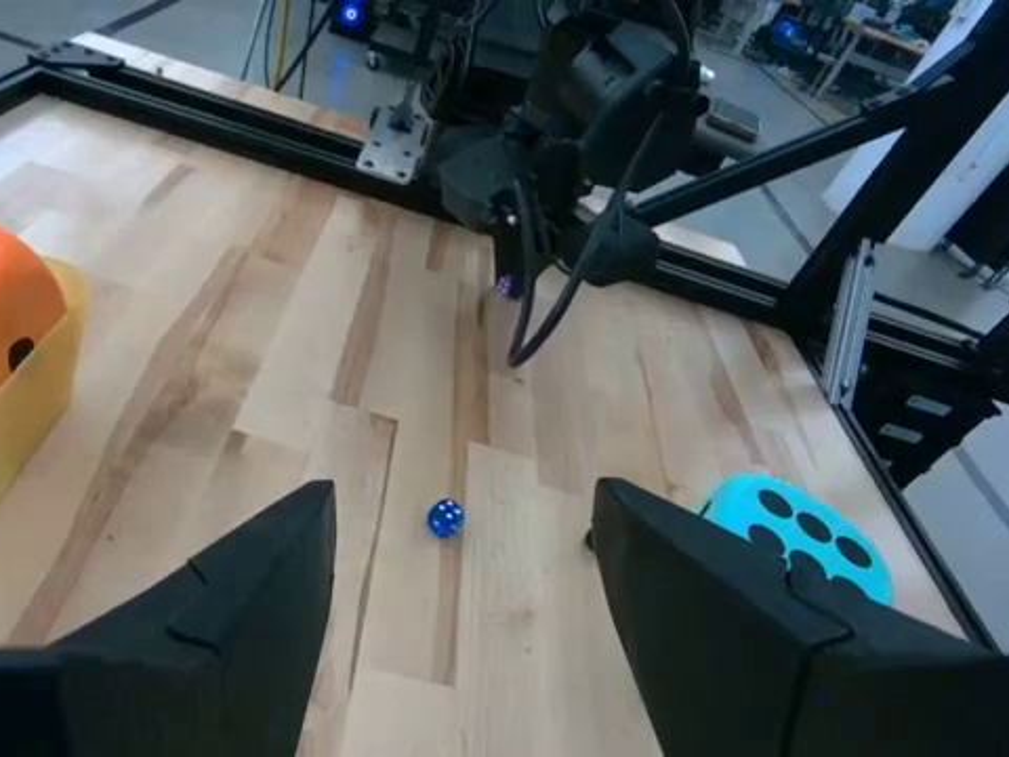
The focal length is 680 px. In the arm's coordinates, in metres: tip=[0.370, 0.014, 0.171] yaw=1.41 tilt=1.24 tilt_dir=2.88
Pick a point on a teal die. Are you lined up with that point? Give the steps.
Teal die: pixel (762, 507)
Where the gripper would land if lowered straight down: below the image
Gap right in the image ~ 0.187 m
Gap up in the image ~ 0.131 m
Image right, in the arm's axes = (cos(yaw), sin(yaw)) = (cos(1.41), sin(1.41)) = (0.160, 0.987)
Image up, in the arm's axes = (-sin(yaw), cos(yaw)) = (-0.987, 0.160)
Move = gap right * image right + gap up * image up = 0.187 * (0.160, 0.987) + 0.131 * (-0.987, 0.160) = (-0.099, 0.206) m
Goal = tip + move = (0.370, 0.014) + (-0.099, 0.206) = (0.271, 0.220) m
Length of the move = sqrt((-0.099)**2 + 0.206**2) = 0.229 m
Lined up (within 0.02 m)? 0.229 >= 0.02, so no
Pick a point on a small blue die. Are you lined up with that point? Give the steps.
Small blue die: pixel (448, 514)
Where the gripper would land if lowered straight down: below the image
Gap right in the image ~ 0.060 m
Gap up in the image ~ 0.154 m
Image right, in the arm's axes = (cos(yaw), sin(yaw)) = (cos(1.41), sin(1.41)) = (0.160, 0.987)
Image up, in the arm's axes = (-sin(yaw), cos(yaw)) = (-0.987, 0.160)
Move = gap right * image right + gap up * image up = 0.060 * (0.160, 0.987) + 0.154 * (-0.987, 0.160) = (-0.142, 0.084) m
Goal = tip + move = (0.370, 0.014) + (-0.142, 0.084) = (0.228, 0.098) m
Length of the move = sqrt((-0.142)**2 + 0.084**2) = 0.165 m
Lined up (within 0.02 m)? 0.165 >= 0.02, so no
